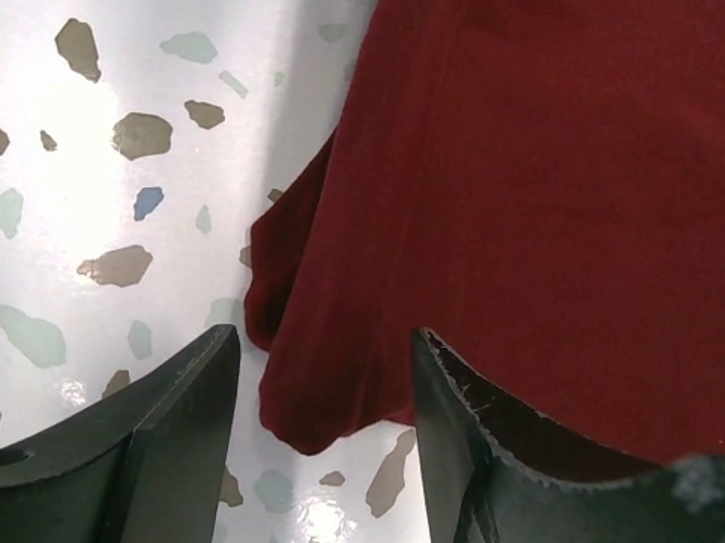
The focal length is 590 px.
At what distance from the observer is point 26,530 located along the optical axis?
0.050 m

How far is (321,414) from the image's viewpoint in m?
0.164

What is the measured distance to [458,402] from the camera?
95 millimetres

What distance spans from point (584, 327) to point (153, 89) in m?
0.163

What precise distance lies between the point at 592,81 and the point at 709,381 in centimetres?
11.9

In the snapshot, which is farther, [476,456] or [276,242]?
[276,242]

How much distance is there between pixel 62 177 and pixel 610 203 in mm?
178

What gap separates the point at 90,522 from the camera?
0.205 feet

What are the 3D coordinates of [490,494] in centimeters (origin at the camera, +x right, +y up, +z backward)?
(1.5, -2.5, -6.8)

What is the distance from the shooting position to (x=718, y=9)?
0.212m

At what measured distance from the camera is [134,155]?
17.7cm

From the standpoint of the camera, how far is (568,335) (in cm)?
20.3

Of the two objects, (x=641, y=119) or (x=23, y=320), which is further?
(x=641, y=119)

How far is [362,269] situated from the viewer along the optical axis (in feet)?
0.508

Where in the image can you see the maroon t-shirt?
(586,149)

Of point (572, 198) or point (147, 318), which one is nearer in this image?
point (147, 318)

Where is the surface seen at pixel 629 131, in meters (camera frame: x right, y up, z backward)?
(0.093, 0.049, -0.202)

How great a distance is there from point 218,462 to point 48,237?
0.092 meters
